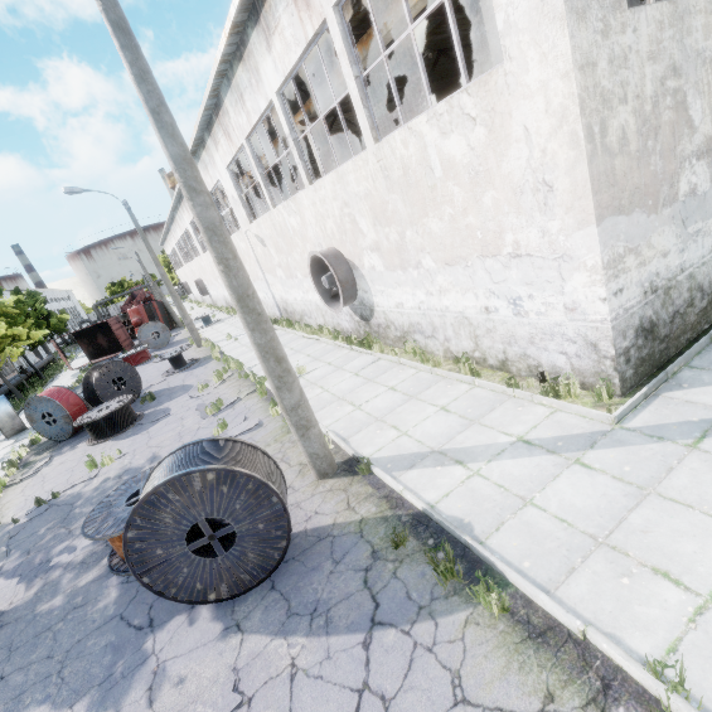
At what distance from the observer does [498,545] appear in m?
4.92

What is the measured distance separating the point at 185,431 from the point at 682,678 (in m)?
12.2

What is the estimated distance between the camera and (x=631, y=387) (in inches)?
263

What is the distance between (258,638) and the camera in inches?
195

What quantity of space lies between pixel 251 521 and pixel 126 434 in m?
11.1

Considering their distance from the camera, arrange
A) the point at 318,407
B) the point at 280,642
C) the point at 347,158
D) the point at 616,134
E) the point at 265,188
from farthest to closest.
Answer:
the point at 347,158, the point at 265,188, the point at 318,407, the point at 616,134, the point at 280,642

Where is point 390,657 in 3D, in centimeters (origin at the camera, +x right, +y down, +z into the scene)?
(36, 315, 418)

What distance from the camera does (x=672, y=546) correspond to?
4.15 metres

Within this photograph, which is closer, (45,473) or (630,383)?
(630,383)

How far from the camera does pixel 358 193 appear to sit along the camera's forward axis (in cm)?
1050

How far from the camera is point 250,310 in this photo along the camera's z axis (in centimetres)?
652

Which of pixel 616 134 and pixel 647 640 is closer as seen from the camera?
pixel 647 640

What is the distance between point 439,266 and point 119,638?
863 cm

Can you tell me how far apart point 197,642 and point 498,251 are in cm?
764

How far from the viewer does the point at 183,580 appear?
543 cm

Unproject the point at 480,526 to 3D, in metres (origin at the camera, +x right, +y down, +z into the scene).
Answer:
(1.65, 2.25, 5.28)

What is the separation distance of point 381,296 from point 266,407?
4713 mm

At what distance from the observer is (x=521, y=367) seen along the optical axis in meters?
8.28

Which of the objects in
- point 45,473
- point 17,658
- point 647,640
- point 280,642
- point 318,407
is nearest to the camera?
point 647,640

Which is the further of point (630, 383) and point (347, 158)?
point (347, 158)

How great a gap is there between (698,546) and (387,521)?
144 inches

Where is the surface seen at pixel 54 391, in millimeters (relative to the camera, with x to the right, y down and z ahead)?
(-11787, 1388, 16085)

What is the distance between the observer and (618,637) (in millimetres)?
3604
